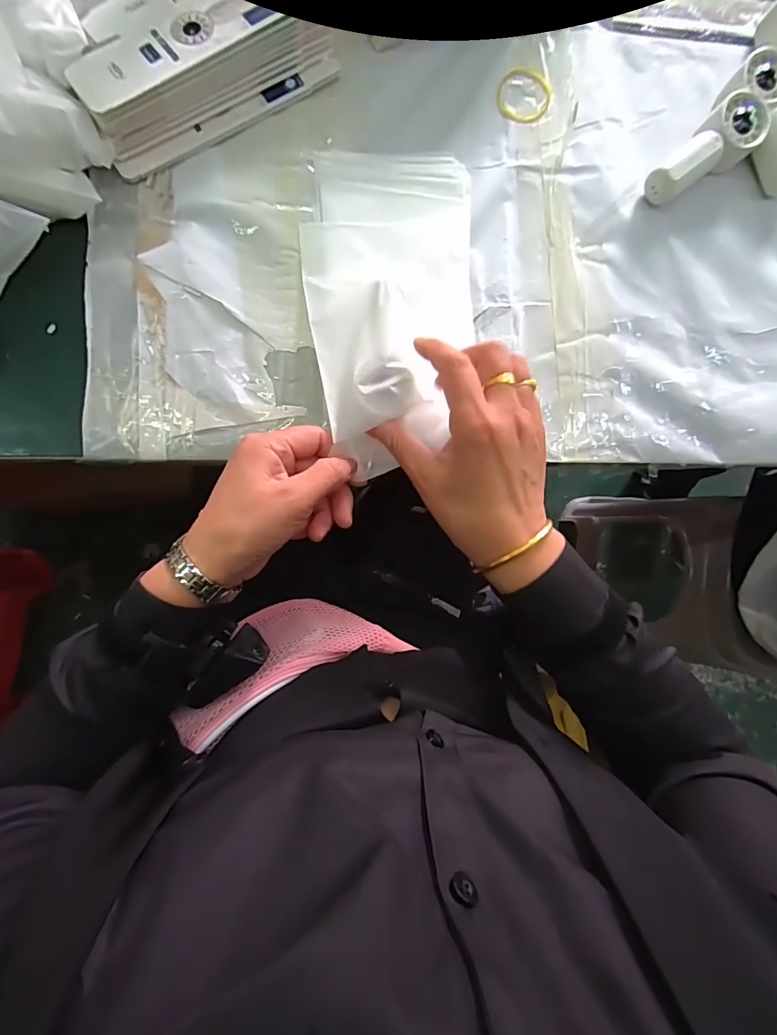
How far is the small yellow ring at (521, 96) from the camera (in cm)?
39.2
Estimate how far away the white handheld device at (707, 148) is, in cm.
38.8
